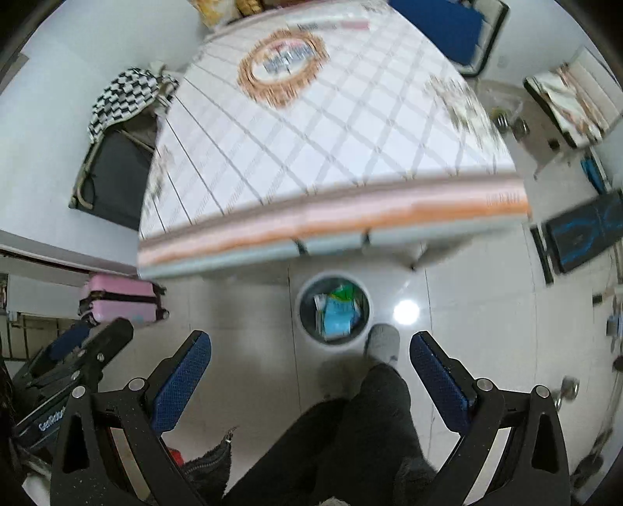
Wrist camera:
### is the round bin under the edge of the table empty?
no, it has some trash in it.

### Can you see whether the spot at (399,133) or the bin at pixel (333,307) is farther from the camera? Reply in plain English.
The bin at pixel (333,307) is the farther one.

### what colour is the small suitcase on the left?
the suitcase is pink with a dark band.

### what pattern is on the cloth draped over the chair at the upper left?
it has a black and white checkered pattern.

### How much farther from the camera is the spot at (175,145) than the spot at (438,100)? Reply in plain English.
14.2 cm.

